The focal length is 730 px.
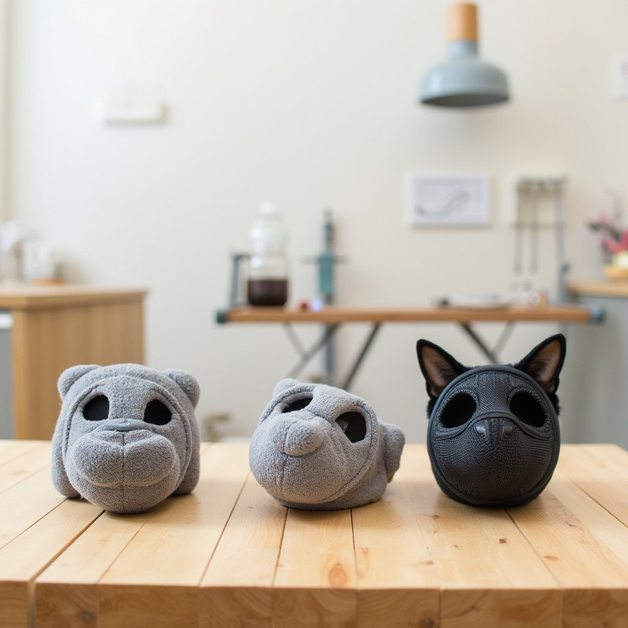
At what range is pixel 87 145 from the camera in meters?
3.05

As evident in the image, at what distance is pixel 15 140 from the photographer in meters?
3.06

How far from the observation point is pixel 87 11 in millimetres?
3012

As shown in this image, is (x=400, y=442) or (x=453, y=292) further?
(x=453, y=292)

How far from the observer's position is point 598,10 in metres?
2.94

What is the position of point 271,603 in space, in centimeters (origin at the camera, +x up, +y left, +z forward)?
(-25, 4, 62)

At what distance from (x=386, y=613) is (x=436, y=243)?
246cm

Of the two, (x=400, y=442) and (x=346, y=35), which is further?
(x=346, y=35)

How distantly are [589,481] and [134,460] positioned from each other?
1.93ft

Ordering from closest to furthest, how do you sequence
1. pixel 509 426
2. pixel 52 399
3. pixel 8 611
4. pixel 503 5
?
pixel 8 611 → pixel 509 426 → pixel 52 399 → pixel 503 5

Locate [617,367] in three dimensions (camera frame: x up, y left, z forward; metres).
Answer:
(-0.18, -1.01, 2.45)

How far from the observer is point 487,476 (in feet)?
2.56

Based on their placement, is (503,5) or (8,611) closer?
(8,611)

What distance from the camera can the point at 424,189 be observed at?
297 cm

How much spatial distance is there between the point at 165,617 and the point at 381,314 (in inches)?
66.5

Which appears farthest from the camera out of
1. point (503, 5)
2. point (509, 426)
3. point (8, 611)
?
point (503, 5)

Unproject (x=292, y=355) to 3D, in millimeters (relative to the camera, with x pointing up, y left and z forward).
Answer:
(-171, 88, 3037)

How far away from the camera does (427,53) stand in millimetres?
2955

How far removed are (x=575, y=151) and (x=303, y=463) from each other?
2588 millimetres

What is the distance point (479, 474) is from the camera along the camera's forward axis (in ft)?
2.57

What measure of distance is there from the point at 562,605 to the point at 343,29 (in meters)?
2.72

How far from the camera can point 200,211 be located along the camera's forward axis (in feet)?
9.90

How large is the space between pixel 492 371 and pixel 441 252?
2210 mm
